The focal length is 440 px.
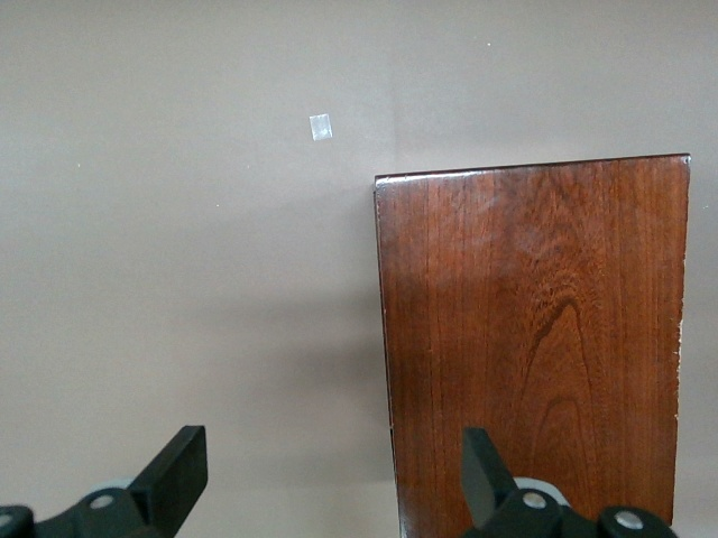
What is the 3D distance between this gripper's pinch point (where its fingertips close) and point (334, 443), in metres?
0.486

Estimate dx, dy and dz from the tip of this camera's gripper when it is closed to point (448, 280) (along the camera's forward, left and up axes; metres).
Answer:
(0.200, -0.082, 0.056)

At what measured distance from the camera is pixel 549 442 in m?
0.390

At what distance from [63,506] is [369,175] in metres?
0.649

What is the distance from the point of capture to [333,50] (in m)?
0.529

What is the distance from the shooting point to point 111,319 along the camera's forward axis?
0.586 metres

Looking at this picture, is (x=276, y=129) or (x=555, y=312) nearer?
(x=555, y=312)

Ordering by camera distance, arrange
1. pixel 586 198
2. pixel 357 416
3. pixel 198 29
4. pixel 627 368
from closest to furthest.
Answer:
pixel 586 198
pixel 627 368
pixel 198 29
pixel 357 416

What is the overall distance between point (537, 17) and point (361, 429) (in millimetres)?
581

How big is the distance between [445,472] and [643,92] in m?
0.512

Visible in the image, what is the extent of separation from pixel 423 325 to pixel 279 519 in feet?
1.471

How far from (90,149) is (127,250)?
0.134m

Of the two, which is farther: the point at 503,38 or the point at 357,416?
the point at 357,416

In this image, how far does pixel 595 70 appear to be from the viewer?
1.750 ft

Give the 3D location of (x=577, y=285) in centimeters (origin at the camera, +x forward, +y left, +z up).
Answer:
(36.6, -18.1, -1.0)

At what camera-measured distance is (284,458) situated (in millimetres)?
619

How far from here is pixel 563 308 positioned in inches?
14.52

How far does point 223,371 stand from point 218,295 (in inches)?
4.23

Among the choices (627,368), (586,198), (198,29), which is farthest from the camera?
(198,29)

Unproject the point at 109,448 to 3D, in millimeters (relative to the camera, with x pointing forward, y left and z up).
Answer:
(618, 363, -251)

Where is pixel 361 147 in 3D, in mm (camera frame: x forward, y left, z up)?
(548, 1, 160)

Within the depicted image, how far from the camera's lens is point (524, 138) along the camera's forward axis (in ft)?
1.793

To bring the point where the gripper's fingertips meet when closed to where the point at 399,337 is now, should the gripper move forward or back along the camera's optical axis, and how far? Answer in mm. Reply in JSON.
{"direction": "forward", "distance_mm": 208}

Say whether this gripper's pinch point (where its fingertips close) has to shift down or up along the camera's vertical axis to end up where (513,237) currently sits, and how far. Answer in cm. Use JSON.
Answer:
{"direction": "up", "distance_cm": 9.3}

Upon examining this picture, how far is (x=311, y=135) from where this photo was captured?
54.6cm

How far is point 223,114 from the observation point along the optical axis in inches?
21.34
